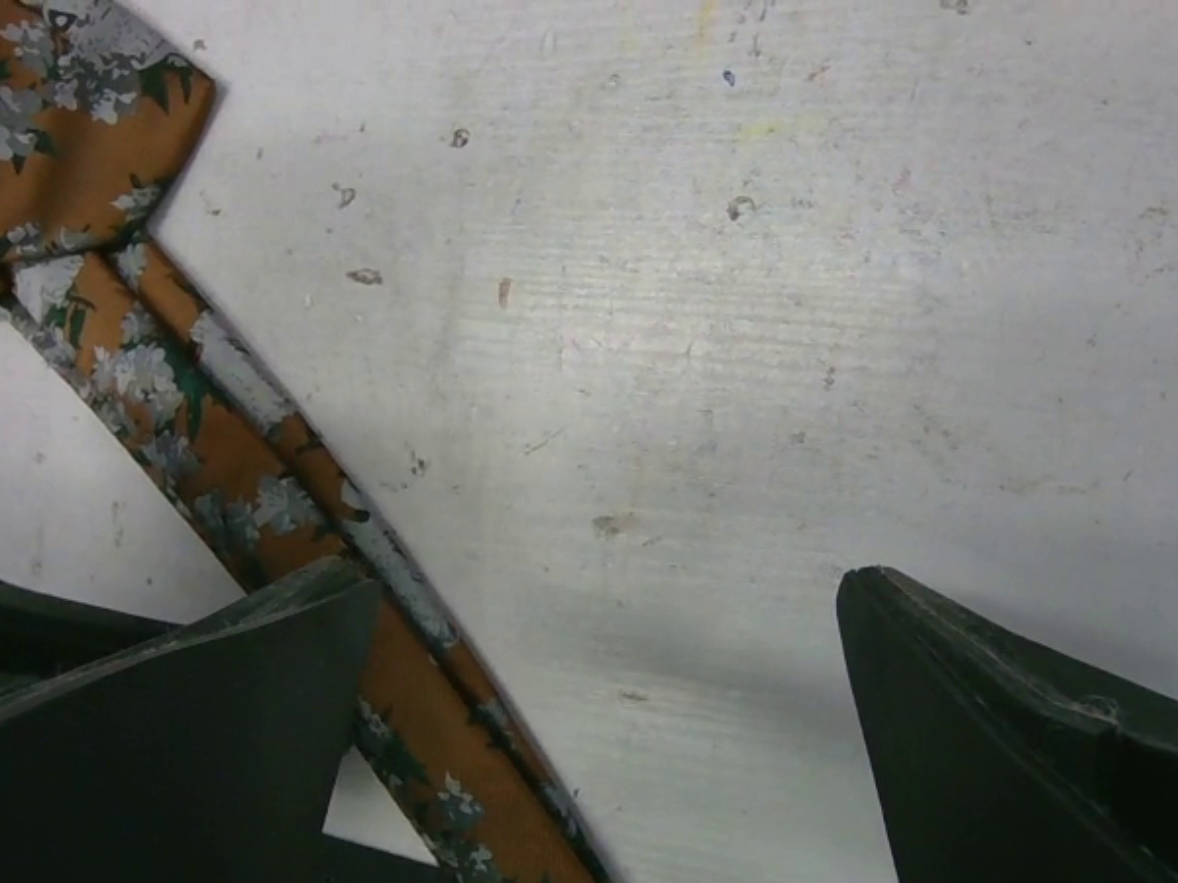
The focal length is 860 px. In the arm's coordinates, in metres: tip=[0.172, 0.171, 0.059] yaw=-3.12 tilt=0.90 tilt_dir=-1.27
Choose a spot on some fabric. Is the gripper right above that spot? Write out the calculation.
Fabric: pixel (2, 116)
Going straight down, the gripper lands at: (684, 540)
Error right in the image ~ -0.201 m
Error up in the image ~ 0.120 m
Image right, in the arm's axes = (cos(yaw), sin(yaw)) = (cos(-3.12), sin(-3.12)) = (-1.000, -0.022)
Image up, in the arm's axes = (-sin(yaw), cos(yaw)) = (0.022, -1.000)
Move = error right * image right + error up * image up = -0.201 * (-1.000, -0.022) + 0.120 * (0.022, -1.000) = (0.204, -0.116) m
New position = tip + move = (0.172, 0.171) + (0.204, -0.116) = (0.376, 0.055) m
Distance to move = sqrt(0.204**2 + (-0.116)**2) = 0.235 m
Lined up (within 0.02 m)? 0.235 >= 0.02, so no
